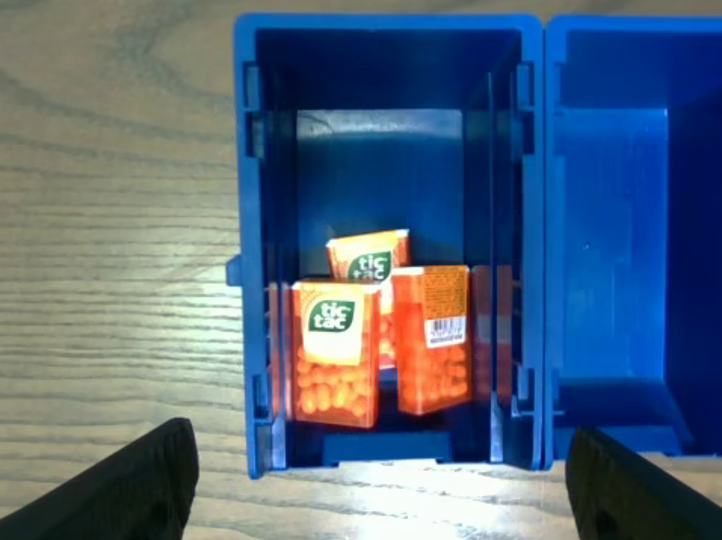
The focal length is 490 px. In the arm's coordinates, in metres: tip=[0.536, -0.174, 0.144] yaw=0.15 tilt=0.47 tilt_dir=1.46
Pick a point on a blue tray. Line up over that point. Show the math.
Blue tray: at (533, 227)
Going straight down, the gripper lands at: (355, 355)
Error right in the image ~ 0.055 m
Error up in the image ~ 0.051 m
Image right, in the arm's axes = (cos(yaw), sin(yaw)) = (cos(0.15), sin(0.15)) = (0.989, 0.149)
Image up, in the arm's axes = (-sin(yaw), cos(yaw)) = (-0.149, 0.989)
Move = error right * image right + error up * image up = 0.055 * (0.989, 0.149) + 0.051 * (-0.149, 0.989) = (0.047, 0.059) m
New position = tip + move = (0.536, -0.174) + (0.047, 0.059) = (0.583, -0.115) m
Distance to move = sqrt(0.047**2 + 0.059**2) = 0.075 m
Already lined up (within 0.02 m)? 0.075 >= 0.02, so no
